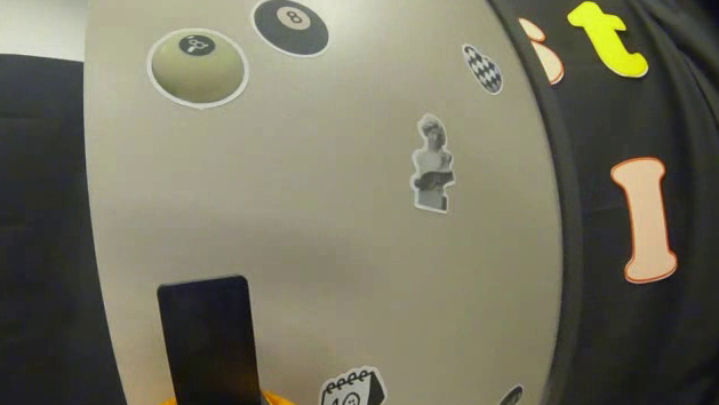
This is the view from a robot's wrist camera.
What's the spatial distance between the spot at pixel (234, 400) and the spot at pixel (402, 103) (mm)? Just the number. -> 142
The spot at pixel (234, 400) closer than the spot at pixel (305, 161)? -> Yes
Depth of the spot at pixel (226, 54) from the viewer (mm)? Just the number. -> 111
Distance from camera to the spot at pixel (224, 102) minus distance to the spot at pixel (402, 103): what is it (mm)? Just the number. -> -49
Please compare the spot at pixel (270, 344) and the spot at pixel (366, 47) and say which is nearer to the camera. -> spot at pixel (270, 344)
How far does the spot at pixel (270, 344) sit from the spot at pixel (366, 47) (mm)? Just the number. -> 141
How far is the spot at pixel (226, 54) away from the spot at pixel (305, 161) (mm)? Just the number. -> 51
